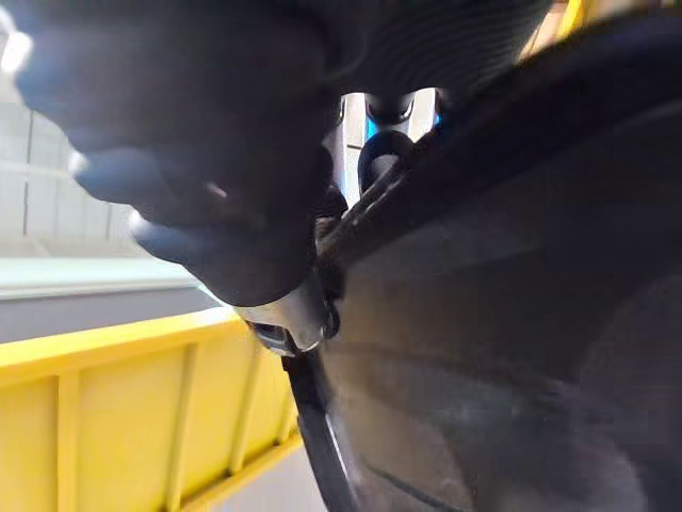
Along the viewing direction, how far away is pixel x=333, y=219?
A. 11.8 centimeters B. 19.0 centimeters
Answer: A
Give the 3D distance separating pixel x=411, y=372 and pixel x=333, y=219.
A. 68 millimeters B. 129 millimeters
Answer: A
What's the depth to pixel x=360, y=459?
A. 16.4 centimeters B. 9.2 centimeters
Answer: A
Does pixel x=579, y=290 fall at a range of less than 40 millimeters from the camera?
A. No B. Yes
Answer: A
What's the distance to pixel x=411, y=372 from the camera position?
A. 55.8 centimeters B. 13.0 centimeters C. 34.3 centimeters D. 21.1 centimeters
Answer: B
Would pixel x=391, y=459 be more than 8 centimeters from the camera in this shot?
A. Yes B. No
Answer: A
